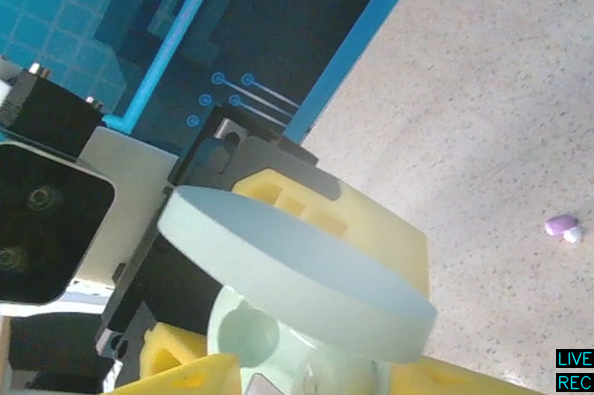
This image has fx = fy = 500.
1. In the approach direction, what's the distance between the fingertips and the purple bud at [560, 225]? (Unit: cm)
26.8 cm
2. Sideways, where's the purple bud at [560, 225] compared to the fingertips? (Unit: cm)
19.3 cm to the right
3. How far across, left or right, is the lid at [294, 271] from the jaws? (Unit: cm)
0.4 cm to the left
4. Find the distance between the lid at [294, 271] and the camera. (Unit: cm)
7.7 cm
